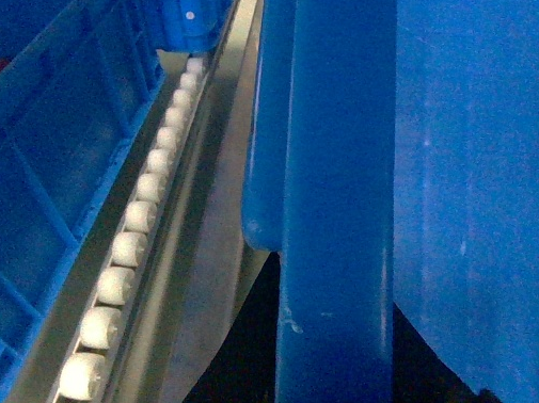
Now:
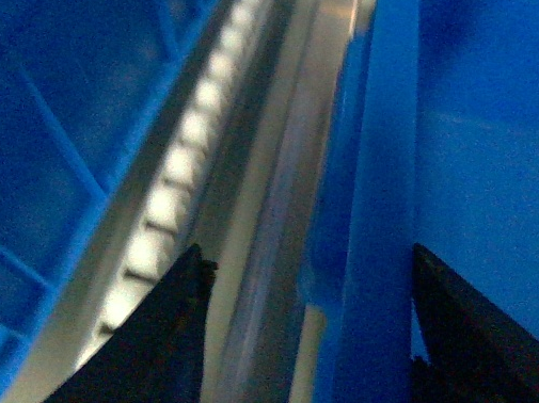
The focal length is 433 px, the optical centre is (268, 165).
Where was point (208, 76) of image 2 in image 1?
[157, 146]
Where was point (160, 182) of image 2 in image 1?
[122, 231]
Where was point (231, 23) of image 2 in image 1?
[173, 105]
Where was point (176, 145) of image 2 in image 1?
[133, 202]
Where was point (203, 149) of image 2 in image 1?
[155, 201]
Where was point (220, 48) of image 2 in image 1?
[166, 125]
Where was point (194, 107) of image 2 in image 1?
[147, 171]
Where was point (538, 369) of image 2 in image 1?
on the gripper
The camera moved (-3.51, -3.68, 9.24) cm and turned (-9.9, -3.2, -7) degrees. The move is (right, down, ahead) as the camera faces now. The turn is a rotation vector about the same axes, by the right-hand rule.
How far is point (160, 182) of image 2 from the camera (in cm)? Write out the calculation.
Same point in image 1: (122, 231)
Lens distortion: small
Without the rotation = (122, 231) rotated by (9.9, 3.2, 7) degrees = (147, 139)
Parallax in y = 139 − 182 = -43 px
Pixels from centre = 139 − 165 = -26 px
Depth = (focal length × move down − pixels from centre × move ahead) ÷ parallax = (433 × (-3.68) − (-26) × 9.24) ÷ (-43) = (-1593.44 − (-240.24)) ÷ (-43) = -1353.2 ÷ (-43) = 31.5 cm
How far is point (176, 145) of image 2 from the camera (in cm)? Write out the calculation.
Same point in image 1: (133, 202)
Lens distortion: small
Without the rotation = (133, 202) rotated by (9.9, 3.2, 7) degrees = (160, 112)
Parallax in y = 112 − 145 = -33 px
Pixels from centre = 112 − 165 = -53 px
Depth = (focal length × move down − pixels from centre × move ahead) ÷ parallax = (433 × (-3.68) − (-53) × 9.24) ÷ (-33) = (-1593.44 − (-489.72)) ÷ (-33) = -1103.72 ÷ (-33) = 33.4 cm
